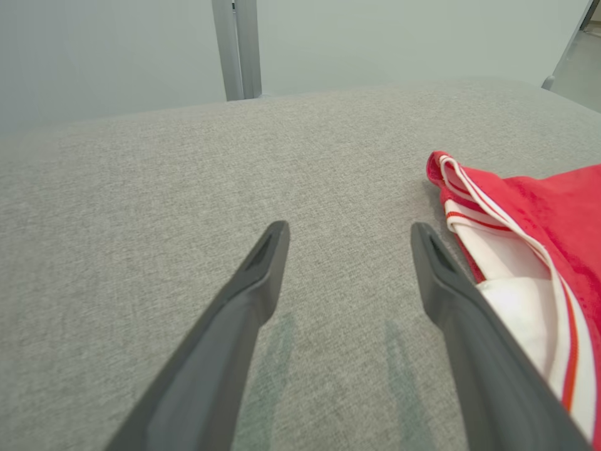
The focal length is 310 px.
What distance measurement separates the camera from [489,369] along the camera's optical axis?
0.189ft

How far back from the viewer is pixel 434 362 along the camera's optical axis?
124mm

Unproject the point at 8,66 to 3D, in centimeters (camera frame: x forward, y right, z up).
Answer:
(45.3, -41.9, 22.8)

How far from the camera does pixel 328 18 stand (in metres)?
0.577

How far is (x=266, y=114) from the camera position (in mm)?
293

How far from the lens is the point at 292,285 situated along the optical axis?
149 millimetres

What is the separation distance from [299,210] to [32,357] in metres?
0.134

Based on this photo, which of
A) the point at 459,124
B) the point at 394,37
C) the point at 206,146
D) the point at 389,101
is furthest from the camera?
the point at 394,37

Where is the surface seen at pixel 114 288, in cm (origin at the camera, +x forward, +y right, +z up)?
(14.8, -8.4, -2.8)

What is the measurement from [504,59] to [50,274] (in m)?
1.077

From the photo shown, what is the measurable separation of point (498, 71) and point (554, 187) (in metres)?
0.851

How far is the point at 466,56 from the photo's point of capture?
740 millimetres

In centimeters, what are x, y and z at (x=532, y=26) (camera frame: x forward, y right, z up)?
(74.8, 64.9, 56.1)

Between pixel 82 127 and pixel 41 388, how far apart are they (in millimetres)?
234

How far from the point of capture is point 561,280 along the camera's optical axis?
136mm

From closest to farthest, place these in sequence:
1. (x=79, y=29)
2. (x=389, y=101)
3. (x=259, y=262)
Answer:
(x=259, y=262), (x=389, y=101), (x=79, y=29)

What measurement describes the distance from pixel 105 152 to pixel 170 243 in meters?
0.119

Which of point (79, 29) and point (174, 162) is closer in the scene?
point (174, 162)

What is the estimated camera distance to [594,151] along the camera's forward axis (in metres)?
0.259

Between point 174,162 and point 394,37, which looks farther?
point 394,37

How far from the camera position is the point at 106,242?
16.8cm

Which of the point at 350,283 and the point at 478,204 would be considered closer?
the point at 350,283

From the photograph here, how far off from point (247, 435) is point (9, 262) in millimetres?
143
